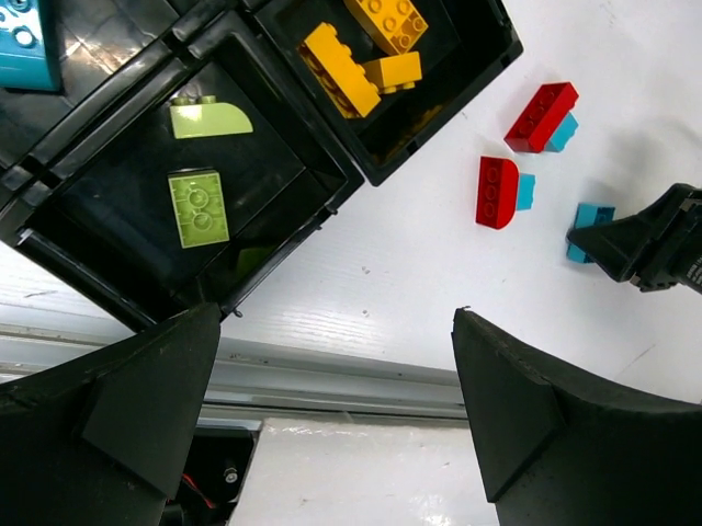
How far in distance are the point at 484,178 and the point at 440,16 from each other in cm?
14.0

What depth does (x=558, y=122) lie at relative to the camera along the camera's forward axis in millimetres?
379

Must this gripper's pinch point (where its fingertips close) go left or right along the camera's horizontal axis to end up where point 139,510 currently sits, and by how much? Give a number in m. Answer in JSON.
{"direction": "left", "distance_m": 0.042}

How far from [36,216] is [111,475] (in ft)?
0.727

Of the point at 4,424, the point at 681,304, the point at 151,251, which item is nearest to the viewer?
the point at 4,424

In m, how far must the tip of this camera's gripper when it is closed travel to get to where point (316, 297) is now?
0.225

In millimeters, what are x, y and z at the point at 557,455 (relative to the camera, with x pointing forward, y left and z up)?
(74, -36, -33)

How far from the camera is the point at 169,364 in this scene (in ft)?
0.361

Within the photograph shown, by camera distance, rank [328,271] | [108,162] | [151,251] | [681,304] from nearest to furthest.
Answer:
[108,162] < [151,251] < [328,271] < [681,304]

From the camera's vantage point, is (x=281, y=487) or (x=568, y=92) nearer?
(x=568, y=92)

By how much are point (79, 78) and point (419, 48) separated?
240 mm

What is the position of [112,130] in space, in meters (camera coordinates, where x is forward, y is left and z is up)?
(0.208, 0.116, 0.066)

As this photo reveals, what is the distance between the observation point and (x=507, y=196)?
1.256 ft

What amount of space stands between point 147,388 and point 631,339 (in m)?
0.652

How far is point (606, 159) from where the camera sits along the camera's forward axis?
18.17 inches

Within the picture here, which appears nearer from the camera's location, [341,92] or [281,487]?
[341,92]

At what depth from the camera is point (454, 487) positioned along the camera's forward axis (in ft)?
1.703

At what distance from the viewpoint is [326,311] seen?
0.381 metres

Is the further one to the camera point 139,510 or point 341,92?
point 341,92

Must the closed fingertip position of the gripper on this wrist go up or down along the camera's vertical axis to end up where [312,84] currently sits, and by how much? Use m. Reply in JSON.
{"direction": "up", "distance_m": 0.119}

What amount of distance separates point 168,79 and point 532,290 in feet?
1.352

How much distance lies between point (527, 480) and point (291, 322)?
0.296 m

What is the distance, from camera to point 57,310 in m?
0.296

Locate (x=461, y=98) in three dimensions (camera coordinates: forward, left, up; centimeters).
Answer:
(28.2, -7.2, 11.1)

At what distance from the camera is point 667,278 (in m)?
0.389

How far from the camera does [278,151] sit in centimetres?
31.9

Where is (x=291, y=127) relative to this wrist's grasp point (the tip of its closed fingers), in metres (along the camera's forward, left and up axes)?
(0.126, 0.032, 0.106)
